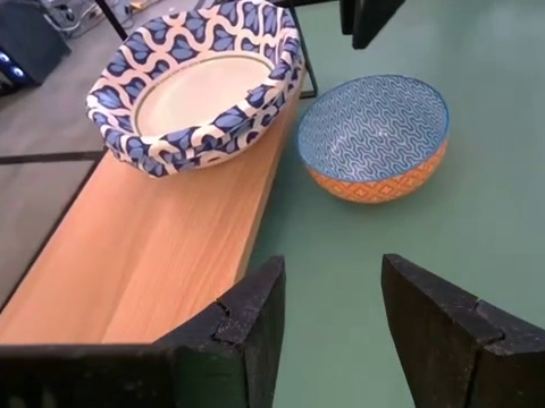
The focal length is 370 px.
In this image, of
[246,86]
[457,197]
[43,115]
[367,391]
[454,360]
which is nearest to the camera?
[454,360]

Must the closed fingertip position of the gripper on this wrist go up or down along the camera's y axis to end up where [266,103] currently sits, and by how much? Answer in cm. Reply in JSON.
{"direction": "up", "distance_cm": 9.0}

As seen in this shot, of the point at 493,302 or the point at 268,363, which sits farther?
the point at 493,302

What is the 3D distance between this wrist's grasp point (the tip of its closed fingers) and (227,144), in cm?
18.1

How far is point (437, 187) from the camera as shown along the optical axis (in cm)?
29.9

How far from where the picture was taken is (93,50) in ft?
9.531

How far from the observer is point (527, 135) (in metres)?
0.298

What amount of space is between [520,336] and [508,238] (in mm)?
237

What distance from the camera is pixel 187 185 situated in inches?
13.12

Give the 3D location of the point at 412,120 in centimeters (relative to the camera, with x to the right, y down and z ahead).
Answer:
(13.1, -7.8, 33.3)

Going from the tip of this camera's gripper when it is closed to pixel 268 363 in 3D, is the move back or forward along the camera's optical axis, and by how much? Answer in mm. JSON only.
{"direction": "back", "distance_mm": 30}

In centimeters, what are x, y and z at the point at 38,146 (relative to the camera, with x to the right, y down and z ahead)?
(-140.3, -34.4, 230.4)

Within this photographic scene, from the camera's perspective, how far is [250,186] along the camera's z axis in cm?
30.7

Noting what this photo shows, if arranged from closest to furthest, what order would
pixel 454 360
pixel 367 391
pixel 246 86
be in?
pixel 454 360 < pixel 367 391 < pixel 246 86

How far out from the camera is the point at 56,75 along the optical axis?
2.843 m

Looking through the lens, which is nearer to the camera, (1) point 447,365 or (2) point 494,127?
(1) point 447,365

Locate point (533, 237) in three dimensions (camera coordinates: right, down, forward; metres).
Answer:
(0.187, 0.024, 0.248)

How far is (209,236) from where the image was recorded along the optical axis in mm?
290

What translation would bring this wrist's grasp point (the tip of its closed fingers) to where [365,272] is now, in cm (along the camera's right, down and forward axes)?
(5.3, 3.3, 17.0)

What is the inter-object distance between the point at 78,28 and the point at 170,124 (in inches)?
136.43

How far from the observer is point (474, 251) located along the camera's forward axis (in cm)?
25.8

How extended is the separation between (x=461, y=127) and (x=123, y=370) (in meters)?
0.357

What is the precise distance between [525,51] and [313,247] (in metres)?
0.298

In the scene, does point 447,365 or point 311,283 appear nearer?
point 447,365

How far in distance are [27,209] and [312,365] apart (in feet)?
7.018

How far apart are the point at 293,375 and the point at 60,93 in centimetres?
294.2

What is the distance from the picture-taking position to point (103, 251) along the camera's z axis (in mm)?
317
